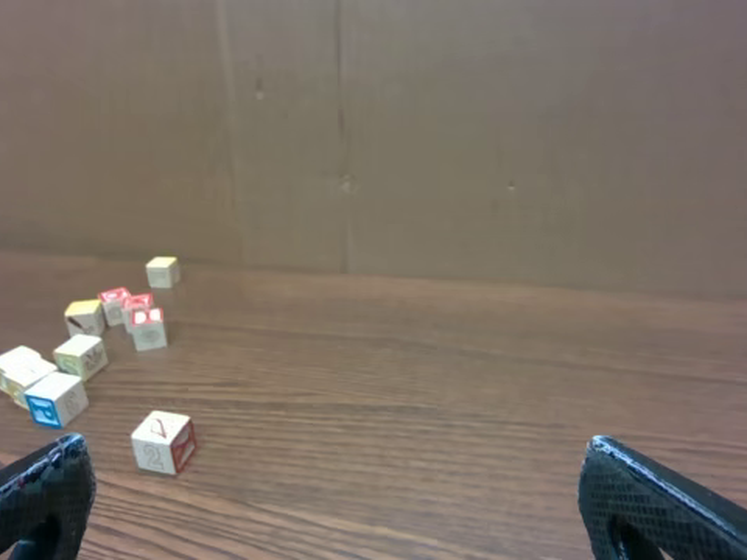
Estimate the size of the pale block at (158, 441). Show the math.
Real span ≈ 4.5 cm
Opposite edges: (132, 437), (195, 447)
Apparent span = √((195 - 132)² + (447 - 437)²) = 64 px
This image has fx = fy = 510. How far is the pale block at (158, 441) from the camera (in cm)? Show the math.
Distance = focal length · real span / apparent span = 510 · 4.5 / 64 = 35.9 cm
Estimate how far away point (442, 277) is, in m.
0.623
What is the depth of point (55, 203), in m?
0.762
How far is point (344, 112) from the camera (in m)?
0.575
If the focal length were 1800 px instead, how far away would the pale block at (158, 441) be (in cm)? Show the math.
Distance = focal length · real span / apparent span = 1800 · 4.5 / 64 = 126.6 cm
